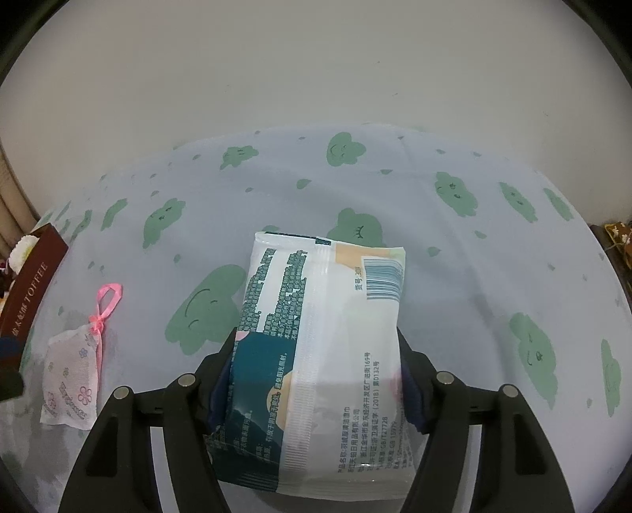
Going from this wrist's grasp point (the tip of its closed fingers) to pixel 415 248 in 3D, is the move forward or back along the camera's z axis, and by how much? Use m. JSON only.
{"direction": "forward", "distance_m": 0.029}

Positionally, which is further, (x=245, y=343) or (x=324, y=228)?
(x=324, y=228)

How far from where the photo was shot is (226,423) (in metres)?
0.08

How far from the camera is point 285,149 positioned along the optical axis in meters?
0.26

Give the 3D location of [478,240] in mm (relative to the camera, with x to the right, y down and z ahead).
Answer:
(129, -21, 160)

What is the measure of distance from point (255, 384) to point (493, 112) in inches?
16.66

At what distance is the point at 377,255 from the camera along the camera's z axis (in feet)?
0.45

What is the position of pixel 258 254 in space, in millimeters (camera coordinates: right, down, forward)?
(-31, -7, 133)

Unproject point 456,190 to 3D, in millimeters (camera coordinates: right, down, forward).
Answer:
(139, -76, 202)

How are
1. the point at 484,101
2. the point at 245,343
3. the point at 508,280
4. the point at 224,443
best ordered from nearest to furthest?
the point at 224,443
the point at 245,343
the point at 508,280
the point at 484,101

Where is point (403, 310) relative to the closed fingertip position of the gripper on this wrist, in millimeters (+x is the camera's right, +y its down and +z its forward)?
(49, -12, 1)

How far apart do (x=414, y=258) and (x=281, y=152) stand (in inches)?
7.75

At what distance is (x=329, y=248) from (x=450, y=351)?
0.294ft

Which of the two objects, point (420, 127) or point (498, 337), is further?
point (420, 127)

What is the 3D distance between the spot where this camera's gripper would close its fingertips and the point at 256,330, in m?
0.04

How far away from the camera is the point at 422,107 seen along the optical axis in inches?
10.11

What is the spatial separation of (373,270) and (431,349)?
54 millimetres

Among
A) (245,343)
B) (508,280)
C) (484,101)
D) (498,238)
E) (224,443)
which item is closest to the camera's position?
(224,443)

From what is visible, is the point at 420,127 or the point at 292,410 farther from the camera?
the point at 420,127

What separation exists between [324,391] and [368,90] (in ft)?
1.09

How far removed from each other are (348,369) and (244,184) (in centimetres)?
20.2

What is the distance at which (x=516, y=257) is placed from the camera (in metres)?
0.15

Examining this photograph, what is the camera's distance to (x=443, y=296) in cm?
13.3

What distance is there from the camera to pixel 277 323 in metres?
0.10

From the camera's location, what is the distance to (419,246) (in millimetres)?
159

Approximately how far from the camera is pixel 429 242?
16.1cm

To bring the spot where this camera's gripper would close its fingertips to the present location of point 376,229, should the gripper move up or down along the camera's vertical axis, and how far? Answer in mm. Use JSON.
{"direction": "up", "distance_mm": 64}
